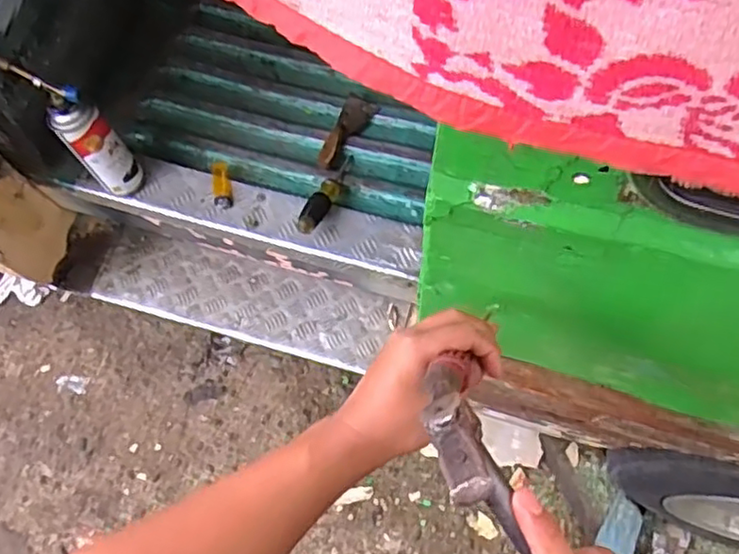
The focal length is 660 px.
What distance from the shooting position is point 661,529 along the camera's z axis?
1229 millimetres

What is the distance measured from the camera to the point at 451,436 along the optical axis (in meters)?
0.284

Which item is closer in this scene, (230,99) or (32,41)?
(32,41)

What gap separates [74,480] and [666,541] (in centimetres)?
113.4

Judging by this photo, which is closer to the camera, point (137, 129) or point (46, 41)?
point (46, 41)

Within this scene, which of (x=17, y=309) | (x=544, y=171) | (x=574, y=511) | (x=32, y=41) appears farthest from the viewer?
(x=17, y=309)

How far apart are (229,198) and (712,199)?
0.726 metres

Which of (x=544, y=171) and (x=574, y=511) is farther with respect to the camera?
(x=574, y=511)

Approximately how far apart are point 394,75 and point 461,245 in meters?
0.179

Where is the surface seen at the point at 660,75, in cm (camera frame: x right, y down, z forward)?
(15.0, -10.4, 34.0)

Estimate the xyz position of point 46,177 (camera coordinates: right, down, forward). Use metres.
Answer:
(-0.503, -0.155, 1.023)

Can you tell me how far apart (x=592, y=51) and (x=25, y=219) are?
957 mm

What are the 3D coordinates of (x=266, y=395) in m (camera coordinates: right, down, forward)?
(-0.213, 0.245, 1.359)

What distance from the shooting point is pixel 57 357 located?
137.6 centimetres

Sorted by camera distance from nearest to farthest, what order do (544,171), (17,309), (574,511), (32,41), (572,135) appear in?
(572,135) → (544,171) → (32,41) → (574,511) → (17,309)

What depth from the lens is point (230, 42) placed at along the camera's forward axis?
3.594 feet

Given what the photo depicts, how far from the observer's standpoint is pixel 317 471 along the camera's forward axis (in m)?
0.419

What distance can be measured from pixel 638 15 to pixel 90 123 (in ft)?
2.493

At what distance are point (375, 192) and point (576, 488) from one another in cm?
67.8

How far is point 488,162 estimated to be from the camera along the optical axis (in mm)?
460

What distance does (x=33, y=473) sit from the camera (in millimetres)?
1298

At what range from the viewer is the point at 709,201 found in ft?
1.350

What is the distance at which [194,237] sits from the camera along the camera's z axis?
3.422 ft
